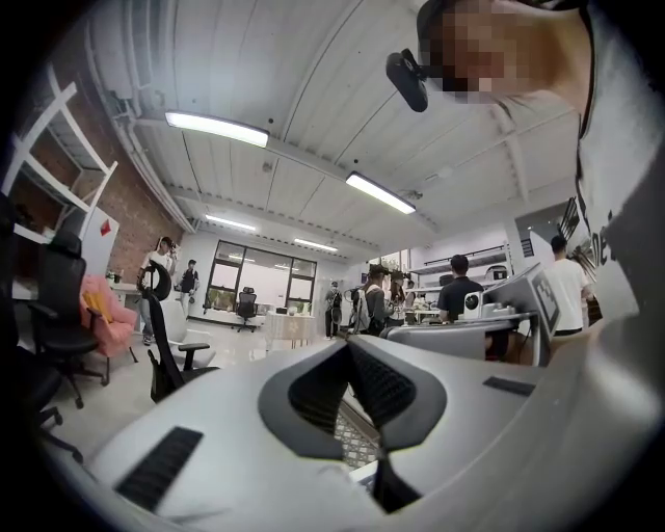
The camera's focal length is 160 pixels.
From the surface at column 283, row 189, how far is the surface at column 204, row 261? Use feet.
10.9 feet

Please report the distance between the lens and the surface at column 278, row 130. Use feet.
4.5 feet

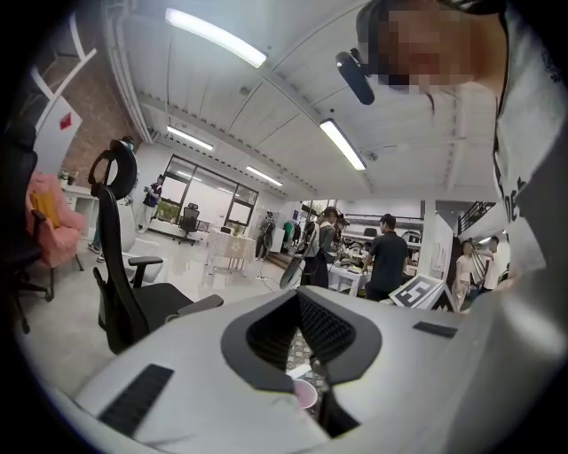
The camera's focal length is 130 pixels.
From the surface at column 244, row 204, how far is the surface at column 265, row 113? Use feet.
10.1 feet

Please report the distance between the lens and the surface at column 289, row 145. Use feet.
8.2 feet

